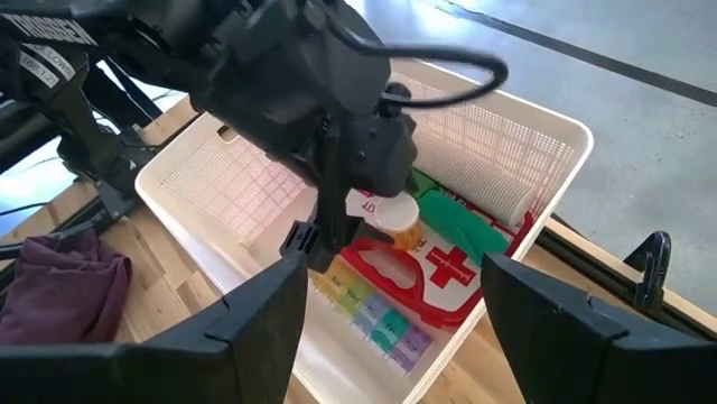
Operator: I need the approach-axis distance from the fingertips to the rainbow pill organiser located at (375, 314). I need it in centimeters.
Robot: 28.8
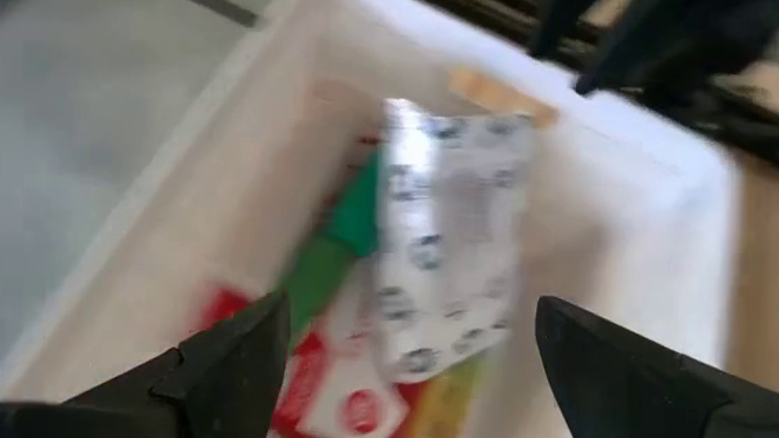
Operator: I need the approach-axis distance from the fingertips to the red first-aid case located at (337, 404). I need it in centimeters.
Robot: 15.9
